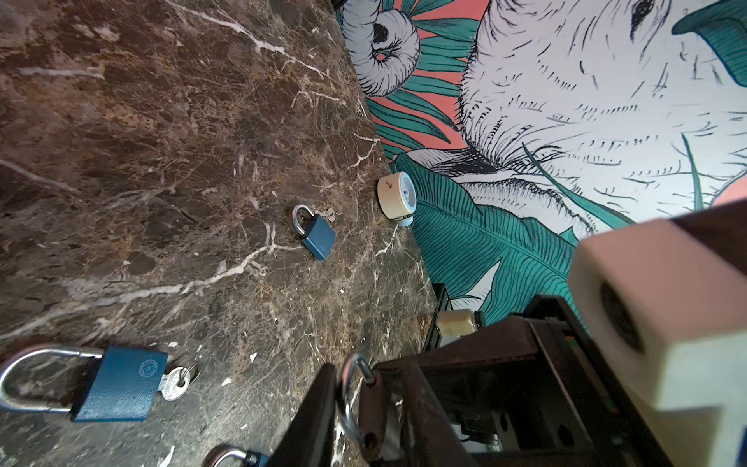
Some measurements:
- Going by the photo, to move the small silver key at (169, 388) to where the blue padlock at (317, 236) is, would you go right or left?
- Right
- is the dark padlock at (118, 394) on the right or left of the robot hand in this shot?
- Left
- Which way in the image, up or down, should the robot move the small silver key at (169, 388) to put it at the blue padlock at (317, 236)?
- Up
